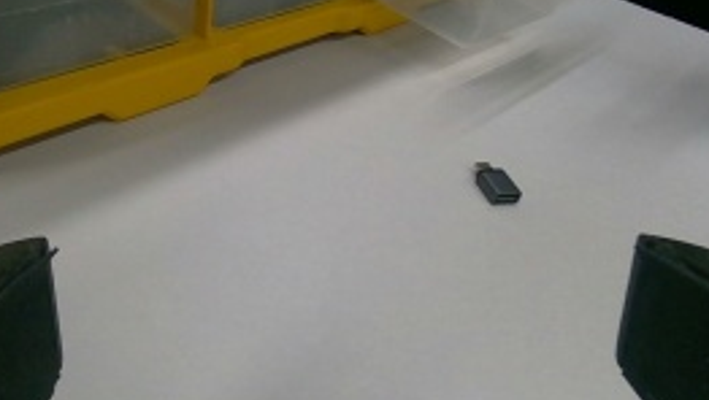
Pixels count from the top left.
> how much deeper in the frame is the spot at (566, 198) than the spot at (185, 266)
8.8 centimeters
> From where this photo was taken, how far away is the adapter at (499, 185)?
28.4 centimeters
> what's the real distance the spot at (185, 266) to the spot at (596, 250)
17.9 centimeters
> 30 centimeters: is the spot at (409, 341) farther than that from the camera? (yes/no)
No
